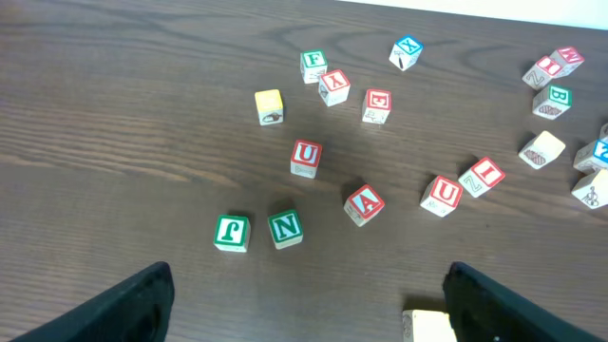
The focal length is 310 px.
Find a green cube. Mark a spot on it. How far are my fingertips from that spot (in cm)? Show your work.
Where the fingertips would meet: at (303, 280), depth ≈ 9.5 cm
Green cube: at (233, 228), depth ≈ 30.6 cm
Forward = object depth − fingertip depth = 30.6 − 9.5 = 21.1 cm
Right of the fingertips ≈ -7.1 cm
Down from the fingertips ≈ 2.3 cm
Straight-line distance = √(forward² + right² + down²) = √(21.1² + (-7.1)² + 2.3²) = 22.4 cm
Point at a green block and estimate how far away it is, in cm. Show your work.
Pixel: (283, 222)
Edge pixels: (280, 212), (291, 245)
Apparent size = √((291 − 280)² + (245 − 212)²) = 35 px
True size ≈ 3.5 cm
Distance = focal length × true size ÷ apparent size = 310 × 3.5 ÷ 35 = 31.0 cm
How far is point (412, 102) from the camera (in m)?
0.42
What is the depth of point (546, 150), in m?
0.37
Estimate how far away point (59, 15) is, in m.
0.46
